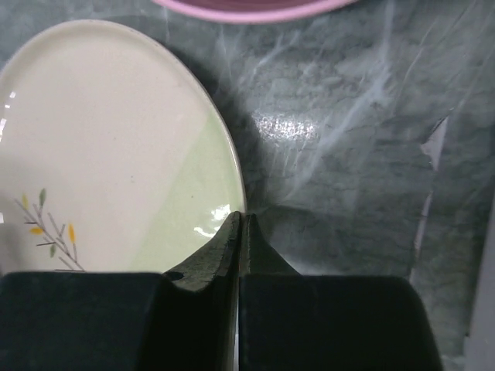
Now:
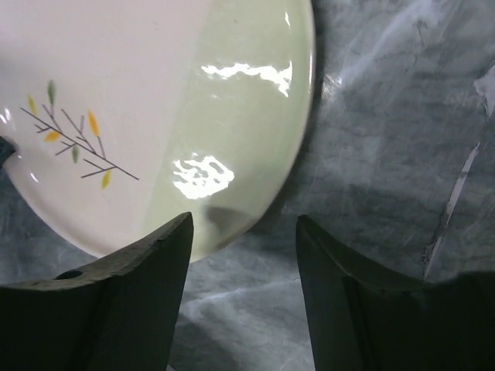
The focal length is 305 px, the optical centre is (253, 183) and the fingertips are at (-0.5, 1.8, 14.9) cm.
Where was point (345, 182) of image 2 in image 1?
[331, 227]
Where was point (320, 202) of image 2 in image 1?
[312, 245]
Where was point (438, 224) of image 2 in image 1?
[410, 258]
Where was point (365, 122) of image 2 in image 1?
[343, 179]
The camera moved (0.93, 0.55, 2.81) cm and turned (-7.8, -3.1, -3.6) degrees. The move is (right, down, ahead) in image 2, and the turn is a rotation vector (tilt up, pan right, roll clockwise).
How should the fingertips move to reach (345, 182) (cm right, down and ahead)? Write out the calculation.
Same point in image 1: (331, 227)
Lens distortion: small
Corrected for the turn = (331, 227) rotated by (7.8, 3.1, 3.6) degrees = (346, 191)
Parallax in y = 191 - 182 = 9 px, too small to triangulate
Depth by eye ≈ 14.0 cm
Right of the camera = (x - centre x) × depth / focal length = (345 - 253) × 14.0 / 305 = 4.2 cm
Down from the camera = (y - centre y) × depth / focal length = (182 - 183) × 14.0 / 305 = 0.0 cm
From the fingertips = (right, down, depth) - fingertips = (4.2, 0.0, 14.0) - (-0.5, 1.8, 14.9) = (4.7, -1.8, -0.9) cm
Is that point where the fingertips would close? no
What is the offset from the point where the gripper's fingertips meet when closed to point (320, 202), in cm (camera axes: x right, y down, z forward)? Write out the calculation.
Same point in image 1: (312, 245)
Lens distortion: small
Corrected for the turn = (312, 245) rotated by (7.8, 3.1, 3.6) degrees = (325, 207)
Parallax in x = 325 - 320 = 5 px, too small to triangulate
Depth by eye ≈ 14.6 cm
Right of the camera = (x - centre x) × depth / focal length = (320 - 253) × 14.6 / 305 = 3.2 cm
Down from the camera = (y - centre y) × depth / focal length = (202 - 183) × 14.6 / 305 = 0.9 cm
From the fingertips = (right, down, depth) - fingertips = (3.2, 0.9, 14.6) - (-0.5, 1.8, 14.9) = (3.7, -0.9, -0.3) cm
Is that point where the fingertips would close? maybe
